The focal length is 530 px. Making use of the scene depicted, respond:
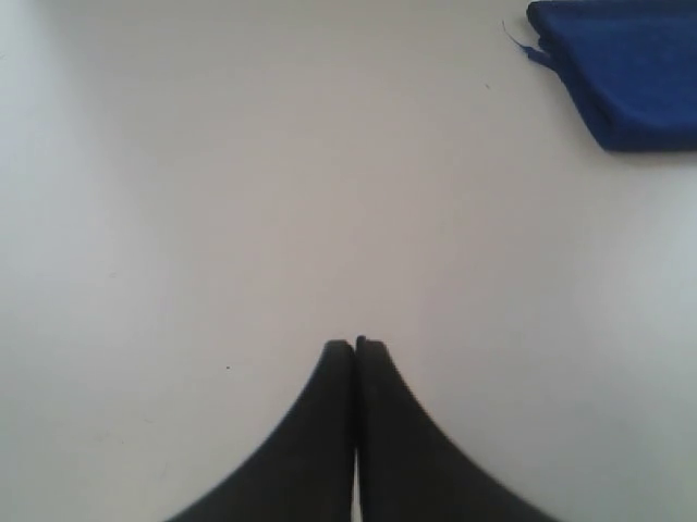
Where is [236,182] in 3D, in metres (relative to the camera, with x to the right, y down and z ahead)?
(-0.066, -0.033, 0.324)

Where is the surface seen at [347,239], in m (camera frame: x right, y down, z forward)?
(0.001, 0.002, 0.295)

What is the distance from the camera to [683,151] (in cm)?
35.2

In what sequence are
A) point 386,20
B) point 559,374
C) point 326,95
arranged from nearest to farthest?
point 559,374 → point 326,95 → point 386,20

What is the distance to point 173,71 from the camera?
40.5 cm

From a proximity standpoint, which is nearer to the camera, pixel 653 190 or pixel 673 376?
pixel 673 376

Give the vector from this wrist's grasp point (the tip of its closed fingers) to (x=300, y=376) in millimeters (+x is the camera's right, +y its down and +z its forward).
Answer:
(-23, 31, 122)

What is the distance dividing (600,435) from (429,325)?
0.08 m

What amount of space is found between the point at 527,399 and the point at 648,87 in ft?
0.84

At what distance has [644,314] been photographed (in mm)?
266

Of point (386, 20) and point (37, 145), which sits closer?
point (37, 145)

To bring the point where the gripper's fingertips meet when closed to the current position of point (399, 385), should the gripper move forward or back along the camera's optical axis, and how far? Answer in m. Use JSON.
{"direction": "back", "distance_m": 0.025}

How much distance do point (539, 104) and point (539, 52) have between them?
0.06 metres

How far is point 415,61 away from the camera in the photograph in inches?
16.57

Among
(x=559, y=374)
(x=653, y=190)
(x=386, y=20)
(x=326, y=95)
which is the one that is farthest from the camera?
(x=386, y=20)

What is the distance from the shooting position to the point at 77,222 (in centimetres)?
30.0

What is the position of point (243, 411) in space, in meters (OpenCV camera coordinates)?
(-0.044, 0.075, 0.231)

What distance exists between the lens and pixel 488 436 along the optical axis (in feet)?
0.73

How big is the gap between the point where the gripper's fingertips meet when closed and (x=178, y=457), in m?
0.13

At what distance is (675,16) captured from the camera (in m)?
0.44

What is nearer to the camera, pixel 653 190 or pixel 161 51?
pixel 653 190

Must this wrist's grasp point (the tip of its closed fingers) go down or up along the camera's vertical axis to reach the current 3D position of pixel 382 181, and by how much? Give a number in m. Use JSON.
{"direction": "up", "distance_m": 0.066}

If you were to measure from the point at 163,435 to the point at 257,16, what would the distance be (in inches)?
14.34

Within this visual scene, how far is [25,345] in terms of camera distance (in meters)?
0.25

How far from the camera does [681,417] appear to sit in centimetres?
23.2

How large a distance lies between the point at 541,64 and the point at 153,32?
1.026ft

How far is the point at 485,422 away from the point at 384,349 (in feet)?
0.46
